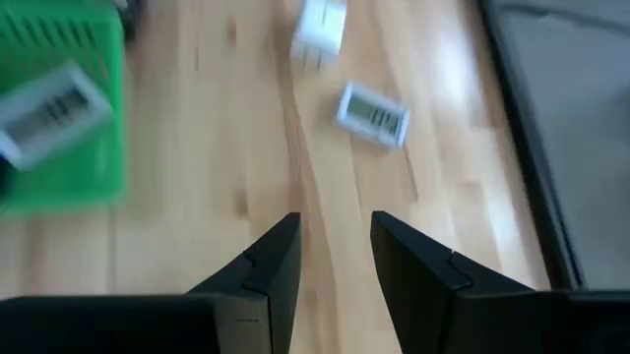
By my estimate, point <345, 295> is 23.6 cm from the camera.
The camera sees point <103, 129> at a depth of 21.3 cm.
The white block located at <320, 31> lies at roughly 25.7 cm from the camera.
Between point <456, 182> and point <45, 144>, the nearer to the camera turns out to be point <45, 144>.
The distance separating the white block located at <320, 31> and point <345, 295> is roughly 20.5 cm.
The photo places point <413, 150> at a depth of 28.9 cm.
